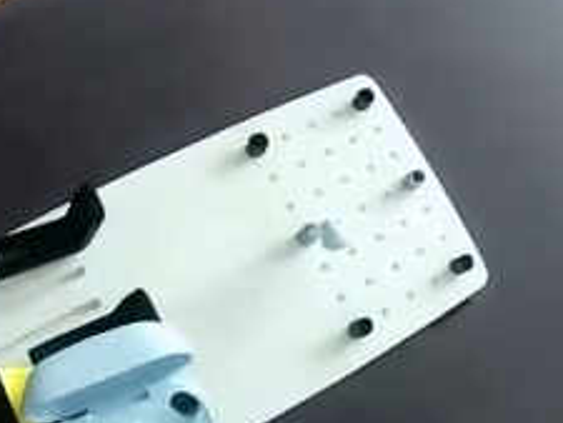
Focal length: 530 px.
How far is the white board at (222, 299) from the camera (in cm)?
30.1
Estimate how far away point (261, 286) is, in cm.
29.4
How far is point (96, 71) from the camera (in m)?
0.316
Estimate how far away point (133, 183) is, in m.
0.298
